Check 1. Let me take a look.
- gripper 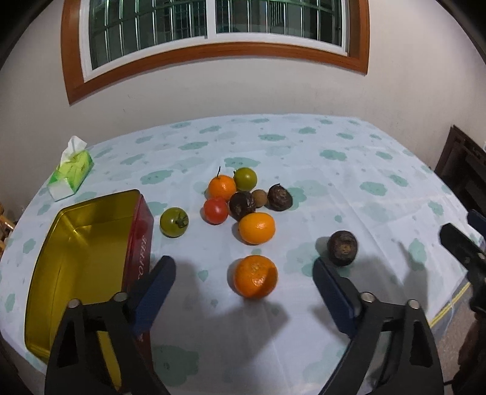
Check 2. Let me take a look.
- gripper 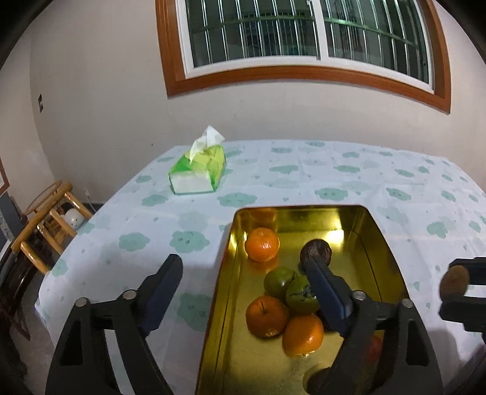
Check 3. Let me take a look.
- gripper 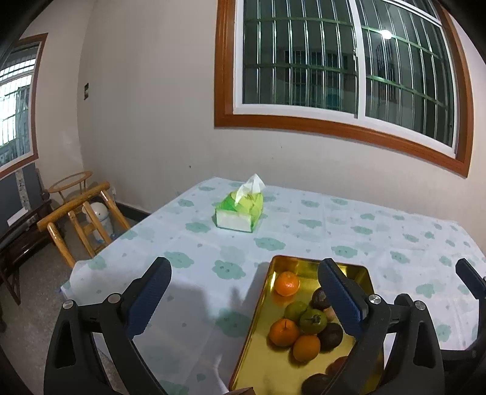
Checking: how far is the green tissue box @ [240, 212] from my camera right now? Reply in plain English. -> Somewhere near 17.2 inches.
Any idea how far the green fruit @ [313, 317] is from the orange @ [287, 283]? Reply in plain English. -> About 3.3 inches, straight-line.
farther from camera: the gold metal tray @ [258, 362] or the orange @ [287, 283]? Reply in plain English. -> I think the orange.
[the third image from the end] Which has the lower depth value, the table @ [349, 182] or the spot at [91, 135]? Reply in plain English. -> The table @ [349, 182], by the look of it.
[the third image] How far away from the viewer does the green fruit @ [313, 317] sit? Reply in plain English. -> Roughly 7.6 inches.
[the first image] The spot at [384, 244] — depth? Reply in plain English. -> Roughly 7.9 inches from the viewpoint.
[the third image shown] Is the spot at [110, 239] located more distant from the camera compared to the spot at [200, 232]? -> yep
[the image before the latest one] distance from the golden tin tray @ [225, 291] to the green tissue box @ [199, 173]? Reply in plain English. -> Around 9.6 inches.
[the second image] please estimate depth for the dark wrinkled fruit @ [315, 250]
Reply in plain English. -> Maybe 7.7 inches.
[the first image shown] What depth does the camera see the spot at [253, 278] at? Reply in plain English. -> Estimated at 6.1 inches.
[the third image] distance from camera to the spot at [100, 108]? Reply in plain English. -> I'd estimate 50.0 inches.
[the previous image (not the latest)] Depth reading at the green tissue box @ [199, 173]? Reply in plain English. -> Estimated at 13.8 inches.
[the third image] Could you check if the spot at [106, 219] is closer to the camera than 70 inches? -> yep
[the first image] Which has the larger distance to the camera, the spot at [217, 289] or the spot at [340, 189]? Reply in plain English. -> The spot at [340, 189] is further.
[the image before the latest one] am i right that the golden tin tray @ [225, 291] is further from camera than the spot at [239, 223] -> nope
